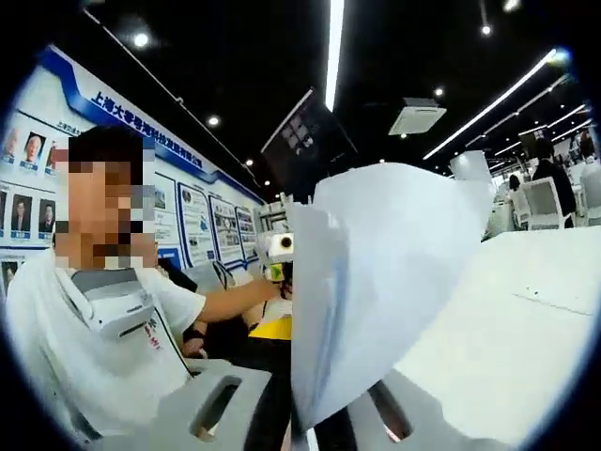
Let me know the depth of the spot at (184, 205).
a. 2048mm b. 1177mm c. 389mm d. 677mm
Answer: a
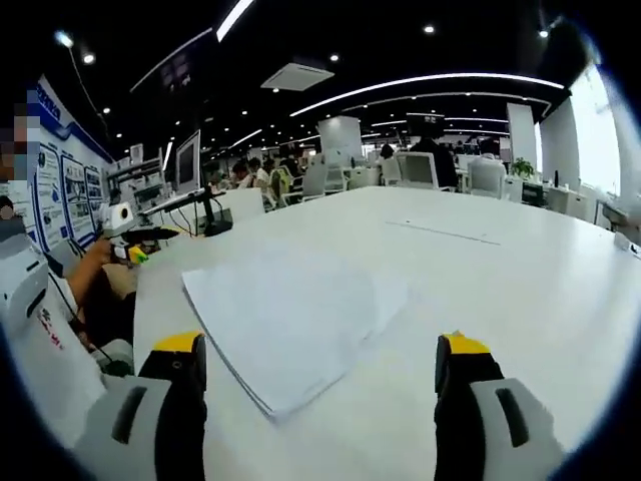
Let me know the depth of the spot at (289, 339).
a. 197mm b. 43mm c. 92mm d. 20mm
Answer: a
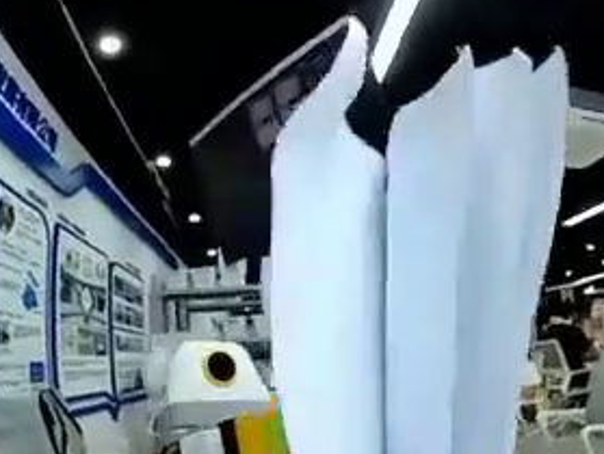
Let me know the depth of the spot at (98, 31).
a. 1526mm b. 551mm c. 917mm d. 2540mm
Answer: d
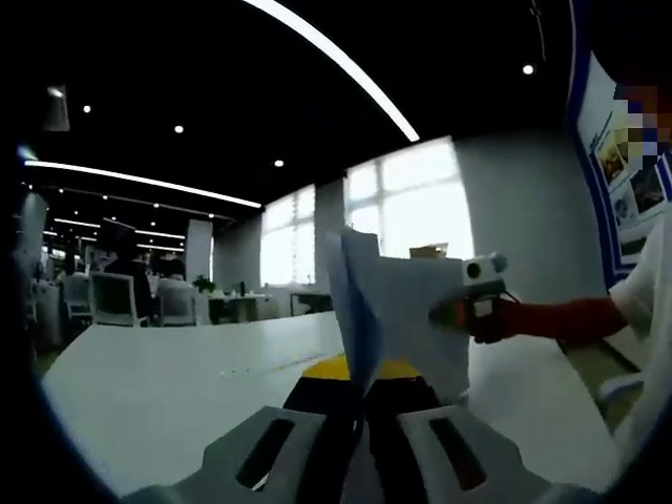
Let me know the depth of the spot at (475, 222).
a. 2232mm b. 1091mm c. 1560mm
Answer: a
